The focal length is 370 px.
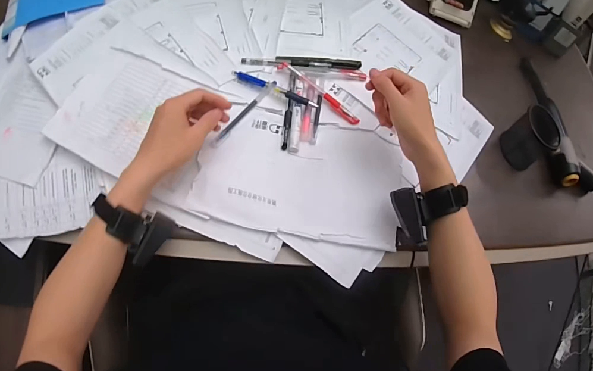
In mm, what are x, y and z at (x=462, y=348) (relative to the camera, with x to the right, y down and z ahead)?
(197, 179, 356)

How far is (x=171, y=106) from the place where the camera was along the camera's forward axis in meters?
0.406

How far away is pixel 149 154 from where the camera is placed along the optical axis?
388 millimetres

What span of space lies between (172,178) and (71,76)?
0.252 metres

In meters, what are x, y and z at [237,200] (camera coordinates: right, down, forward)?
(-0.077, 0.020, 0.475)

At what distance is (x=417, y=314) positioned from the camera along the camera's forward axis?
1.946 feet

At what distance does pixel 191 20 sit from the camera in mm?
579

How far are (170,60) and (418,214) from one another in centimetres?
43.5

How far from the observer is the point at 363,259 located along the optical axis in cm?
48.2

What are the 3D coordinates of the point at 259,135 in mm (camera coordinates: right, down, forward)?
(-53, -72, 519)

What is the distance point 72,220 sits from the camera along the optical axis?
1.400ft

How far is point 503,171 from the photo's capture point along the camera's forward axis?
0.589 metres

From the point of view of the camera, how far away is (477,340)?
0.354 m

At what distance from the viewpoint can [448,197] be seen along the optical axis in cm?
42.2

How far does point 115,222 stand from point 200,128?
15.3cm

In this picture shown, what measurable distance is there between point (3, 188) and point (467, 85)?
0.813 meters
